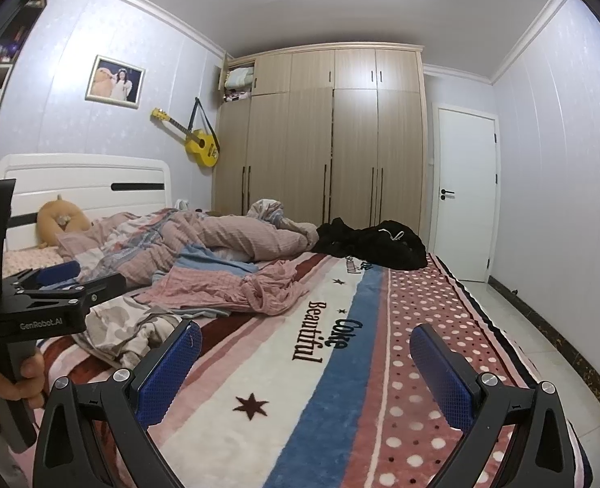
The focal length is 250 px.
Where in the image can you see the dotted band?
(405, 368)

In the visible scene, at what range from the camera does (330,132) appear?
6.989ft

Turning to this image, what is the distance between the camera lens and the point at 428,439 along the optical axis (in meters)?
0.215

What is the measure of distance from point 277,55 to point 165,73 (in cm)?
119.8

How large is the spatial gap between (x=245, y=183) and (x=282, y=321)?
2.101 metres

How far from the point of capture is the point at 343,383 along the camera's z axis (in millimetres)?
355

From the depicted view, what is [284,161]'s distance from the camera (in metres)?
2.298

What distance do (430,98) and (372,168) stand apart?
4.415ft

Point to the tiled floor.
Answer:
(525,341)

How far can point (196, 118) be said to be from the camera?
215.5 cm

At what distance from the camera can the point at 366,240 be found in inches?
45.72

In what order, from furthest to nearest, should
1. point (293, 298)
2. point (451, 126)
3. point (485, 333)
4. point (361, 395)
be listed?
point (451, 126)
point (293, 298)
point (485, 333)
point (361, 395)

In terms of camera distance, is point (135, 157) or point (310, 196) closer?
point (135, 157)

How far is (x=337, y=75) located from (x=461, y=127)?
153.5 centimetres

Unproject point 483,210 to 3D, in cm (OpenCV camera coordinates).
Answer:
(211.8, -40.0, 230.1)

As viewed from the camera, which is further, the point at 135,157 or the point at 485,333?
the point at 135,157

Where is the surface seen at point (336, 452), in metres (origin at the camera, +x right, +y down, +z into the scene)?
(0.043, 0.246, 0.218)

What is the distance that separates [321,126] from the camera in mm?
2145

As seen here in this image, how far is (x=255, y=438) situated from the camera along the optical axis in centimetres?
24.1
